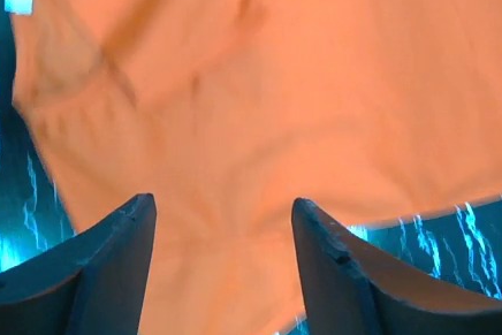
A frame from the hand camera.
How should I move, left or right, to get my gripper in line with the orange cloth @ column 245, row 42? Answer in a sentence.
Horizontally, the orange cloth is offset from the gripper to the right.

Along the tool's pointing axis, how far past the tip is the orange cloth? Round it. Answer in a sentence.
The orange cloth lies ahead of the gripper tips, along the gripper axis, by 23 cm.

